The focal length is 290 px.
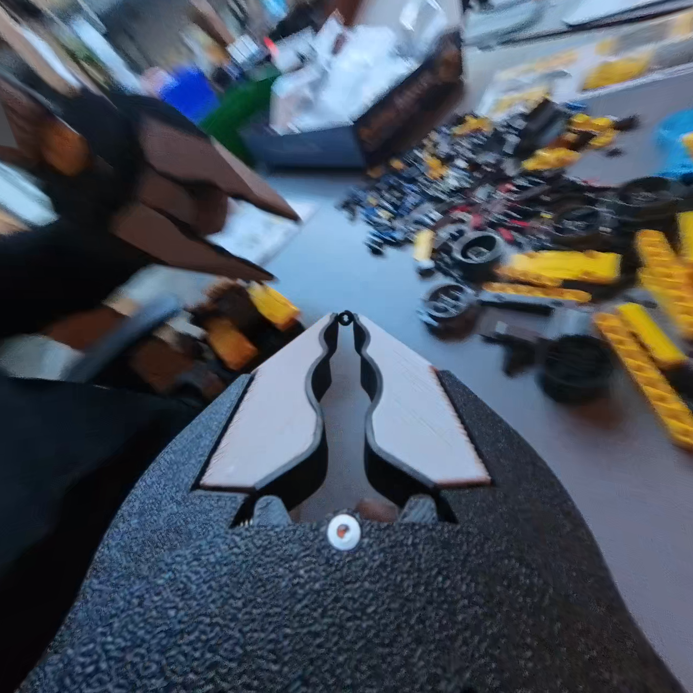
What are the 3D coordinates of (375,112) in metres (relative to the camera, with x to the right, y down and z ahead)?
(0.036, -0.286, 0.354)

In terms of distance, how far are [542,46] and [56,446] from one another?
695mm

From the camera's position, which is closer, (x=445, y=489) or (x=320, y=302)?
(x=445, y=489)

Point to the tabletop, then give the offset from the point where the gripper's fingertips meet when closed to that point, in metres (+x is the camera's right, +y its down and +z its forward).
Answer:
[326, 262], offset (-0.021, -0.076, 0.160)

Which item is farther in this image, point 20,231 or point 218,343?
point 20,231

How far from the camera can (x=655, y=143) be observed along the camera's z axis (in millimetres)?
219

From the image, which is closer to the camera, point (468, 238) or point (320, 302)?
point (468, 238)

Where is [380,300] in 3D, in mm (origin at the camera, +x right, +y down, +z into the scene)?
(29, -40, 248)

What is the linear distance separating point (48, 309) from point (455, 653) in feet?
1.50

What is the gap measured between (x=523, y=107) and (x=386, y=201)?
0.607 feet

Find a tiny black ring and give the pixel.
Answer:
(345, 318)

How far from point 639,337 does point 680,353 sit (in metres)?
0.02

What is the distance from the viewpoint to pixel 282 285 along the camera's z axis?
12.72 inches

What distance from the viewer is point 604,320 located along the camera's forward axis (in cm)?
15.9

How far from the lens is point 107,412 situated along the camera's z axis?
28.0cm

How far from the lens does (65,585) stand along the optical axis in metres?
0.19

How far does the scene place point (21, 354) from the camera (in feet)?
8.86

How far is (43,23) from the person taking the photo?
12.039ft

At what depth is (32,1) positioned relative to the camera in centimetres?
366.0
